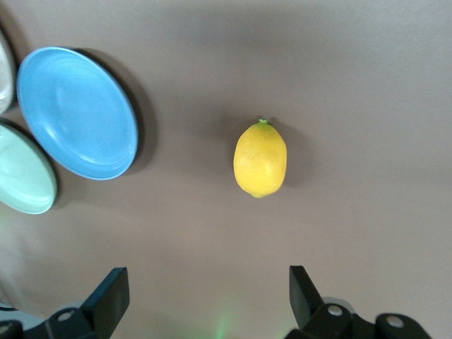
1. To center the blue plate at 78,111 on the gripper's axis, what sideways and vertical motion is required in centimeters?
left: 21.2, up: 12.0
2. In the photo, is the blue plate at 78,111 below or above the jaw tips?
above
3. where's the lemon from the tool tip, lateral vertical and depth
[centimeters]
right: 4.9, up: 6.6, forward: 14.2
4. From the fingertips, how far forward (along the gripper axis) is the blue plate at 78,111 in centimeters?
26.2
